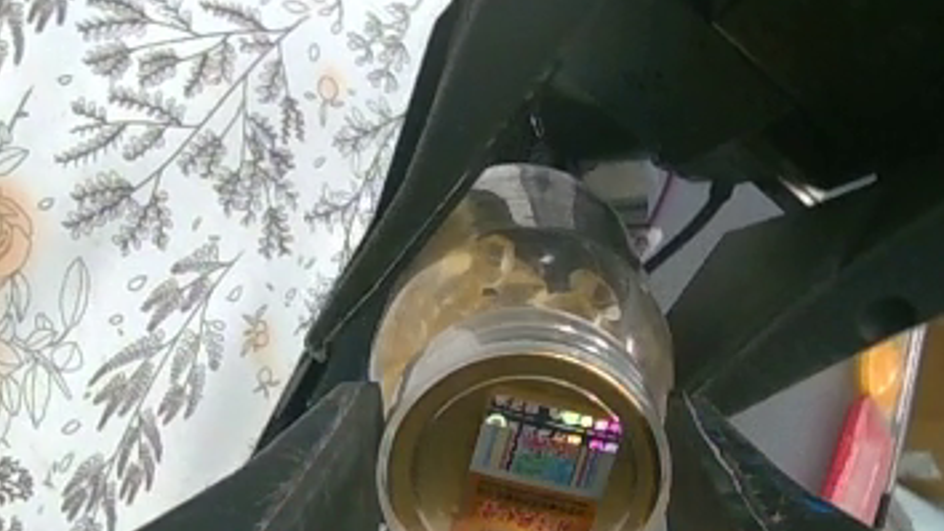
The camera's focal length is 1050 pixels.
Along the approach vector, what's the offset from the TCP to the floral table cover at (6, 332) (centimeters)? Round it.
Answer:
9 centimeters.
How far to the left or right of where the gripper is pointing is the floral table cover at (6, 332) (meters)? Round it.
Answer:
0.15 meters to the left.
